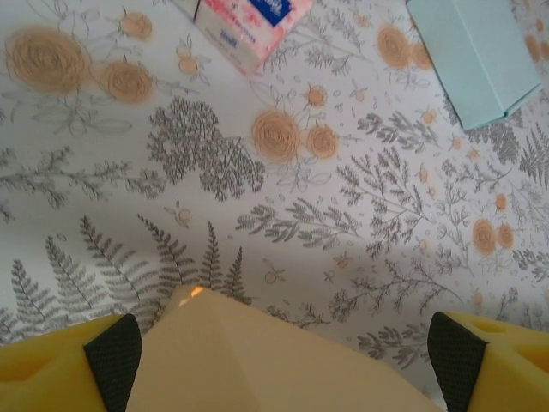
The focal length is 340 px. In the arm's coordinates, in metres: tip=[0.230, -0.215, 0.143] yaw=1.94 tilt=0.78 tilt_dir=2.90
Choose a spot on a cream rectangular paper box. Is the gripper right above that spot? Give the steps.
Cream rectangular paper box: pixel (216, 355)
Where the gripper would land: (179, 294)
Error right in the picture ≈ 0.024 m
Error up in the picture ≈ -0.039 m
Picture right, in the arm's axes = (cos(yaw), sin(yaw)) = (cos(1.94), sin(1.94)) = (-0.361, 0.933)
Picture up, in the arm's axes = (-sin(yaw), cos(yaw)) = (-0.933, -0.361)
Move = error right · picture right + error up · picture up = 0.024 · (-0.361, 0.933) + (-0.039) · (-0.933, -0.361) = (0.028, 0.036) m
Goal = tip + move = (0.230, -0.215) + (0.028, 0.036) = (0.258, -0.179) m
Distance to move = √(0.028² + 0.036²) = 0.046 m
Lined up (within 0.02 m)? 0.046 ≥ 0.02, so no
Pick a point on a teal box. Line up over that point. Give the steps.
Teal box: pixel (473, 40)
Where the gripper would land: (179, 294)
Error right in the picture ≈ 0.259 m
Error up in the picture ≈ 0.224 m
Picture right, in the arm's axes = (cos(yaw), sin(yaw)) = (cos(1.94), sin(1.94)) = (-0.361, 0.933)
Picture up, in the arm's axes = (-sin(yaw), cos(yaw)) = (-0.933, -0.361)
Move = error right · picture right + error up · picture up = 0.259 · (-0.361, 0.933) + 0.224 · (-0.933, -0.361) = (-0.302, 0.161) m
Goal = tip + move = (0.230, -0.215) + (-0.302, 0.161) = (-0.072, -0.054) m
Distance to move = √((-0.302)² + 0.161²) = 0.342 m
Lined up before moving (within 0.02 m)? 0.342 ≥ 0.02, so no
